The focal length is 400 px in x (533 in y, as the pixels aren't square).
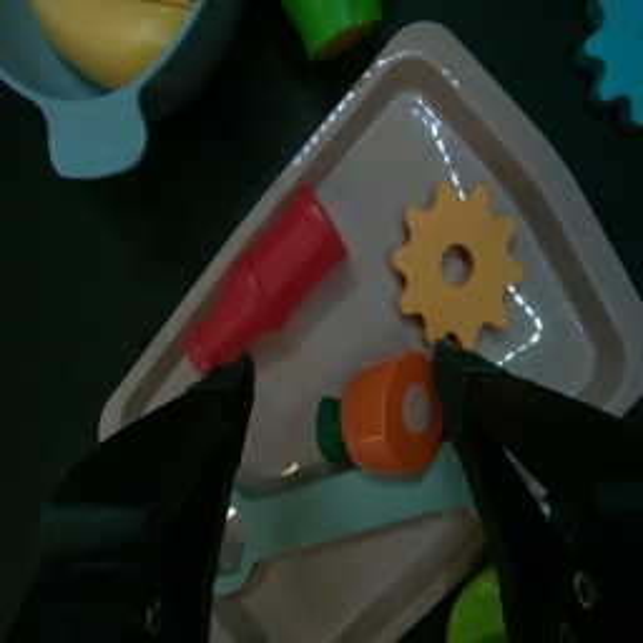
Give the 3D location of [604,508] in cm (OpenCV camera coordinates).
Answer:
(5.1, 2.5, 7.0)

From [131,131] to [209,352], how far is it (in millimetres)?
68

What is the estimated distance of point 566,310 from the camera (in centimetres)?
16.2

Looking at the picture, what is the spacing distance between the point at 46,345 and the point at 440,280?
0.195 meters

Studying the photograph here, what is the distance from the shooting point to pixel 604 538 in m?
0.070

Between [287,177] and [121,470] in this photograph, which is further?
[287,177]

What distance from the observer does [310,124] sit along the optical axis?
0.580 feet

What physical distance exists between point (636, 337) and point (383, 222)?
0.341 ft

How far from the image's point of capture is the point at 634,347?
15.0 cm

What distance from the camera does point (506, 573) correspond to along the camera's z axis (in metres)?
0.102

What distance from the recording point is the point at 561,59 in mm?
160

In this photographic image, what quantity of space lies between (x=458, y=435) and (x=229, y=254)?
105 mm

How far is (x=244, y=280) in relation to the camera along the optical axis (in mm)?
157

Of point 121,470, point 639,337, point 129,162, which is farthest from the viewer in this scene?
point 639,337

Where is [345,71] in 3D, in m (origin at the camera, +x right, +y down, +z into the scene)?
(0.011, -0.083, 0.173)

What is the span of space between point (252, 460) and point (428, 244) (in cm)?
10.7

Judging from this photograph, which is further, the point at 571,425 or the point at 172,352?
the point at 172,352

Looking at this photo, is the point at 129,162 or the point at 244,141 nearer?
the point at 129,162

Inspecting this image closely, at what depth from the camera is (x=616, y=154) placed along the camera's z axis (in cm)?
15.7

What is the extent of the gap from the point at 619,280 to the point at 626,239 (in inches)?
0.60

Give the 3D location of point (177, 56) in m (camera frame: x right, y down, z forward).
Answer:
(-0.047, -0.065, 0.128)

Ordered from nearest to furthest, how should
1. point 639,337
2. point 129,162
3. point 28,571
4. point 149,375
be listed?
point 129,162 < point 639,337 < point 149,375 < point 28,571

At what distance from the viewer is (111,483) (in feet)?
0.246
